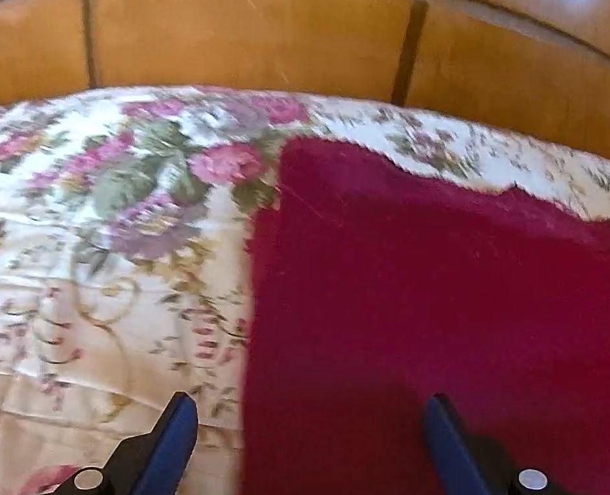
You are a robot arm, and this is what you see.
> quick check: the dark red knitted garment at [476, 333] or point [122, 452] closer to cam?
Of the two, the dark red knitted garment at [476, 333] and point [122, 452], the one nearest the camera is point [122, 452].
> Estimate how far point [184, 477] lies from point [478, 248] in the physical scene. I need it in centimeters.
Going straight from point [478, 248] to point [184, 477] covers 16.5 centimetres.
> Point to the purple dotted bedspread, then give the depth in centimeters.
I can't tell, because I don't see any purple dotted bedspread.
